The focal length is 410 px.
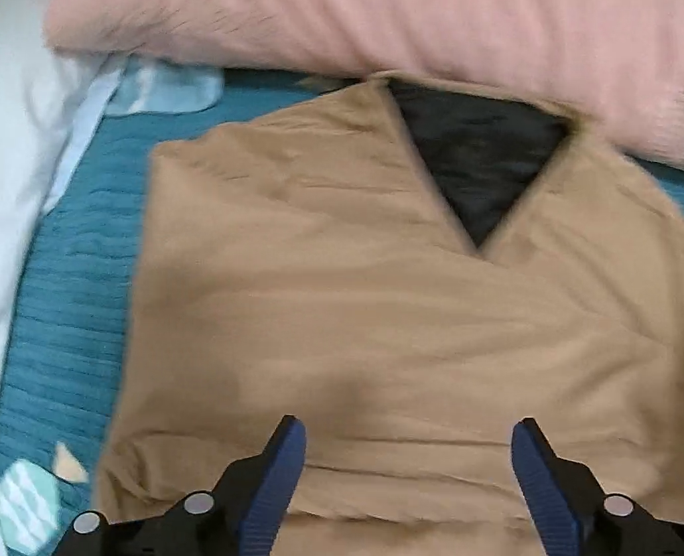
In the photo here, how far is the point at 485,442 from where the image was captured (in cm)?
21.3

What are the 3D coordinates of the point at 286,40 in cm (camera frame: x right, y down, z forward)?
(-4.6, -17.1, 26.1)

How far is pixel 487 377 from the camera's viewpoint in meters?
0.230

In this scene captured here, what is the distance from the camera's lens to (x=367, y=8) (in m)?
0.231

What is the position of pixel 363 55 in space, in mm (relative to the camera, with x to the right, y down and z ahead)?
(10, -157, 261)

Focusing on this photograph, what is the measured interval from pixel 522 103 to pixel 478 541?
0.296 meters

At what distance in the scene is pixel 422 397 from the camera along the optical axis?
0.226m

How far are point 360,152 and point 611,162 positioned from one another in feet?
0.640

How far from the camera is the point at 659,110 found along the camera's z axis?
0.232 meters

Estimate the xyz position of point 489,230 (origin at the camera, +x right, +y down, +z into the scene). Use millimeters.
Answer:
(98, -33, 264)

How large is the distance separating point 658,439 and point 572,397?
0.076 metres

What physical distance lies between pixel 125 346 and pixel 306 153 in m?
0.181

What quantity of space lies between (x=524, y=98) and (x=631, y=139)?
0.102 metres

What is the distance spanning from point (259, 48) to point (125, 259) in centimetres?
18.2

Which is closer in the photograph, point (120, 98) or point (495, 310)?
point (495, 310)

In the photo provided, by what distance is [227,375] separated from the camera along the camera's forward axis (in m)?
0.223

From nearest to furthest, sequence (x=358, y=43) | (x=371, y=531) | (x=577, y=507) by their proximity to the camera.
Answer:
(x=577, y=507) → (x=371, y=531) → (x=358, y=43)

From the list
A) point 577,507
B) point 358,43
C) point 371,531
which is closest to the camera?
point 577,507

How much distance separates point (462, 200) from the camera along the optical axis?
0.268m

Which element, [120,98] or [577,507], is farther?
[120,98]

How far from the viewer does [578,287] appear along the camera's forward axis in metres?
0.249

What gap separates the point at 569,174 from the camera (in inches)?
10.39

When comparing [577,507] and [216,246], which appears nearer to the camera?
[577,507]
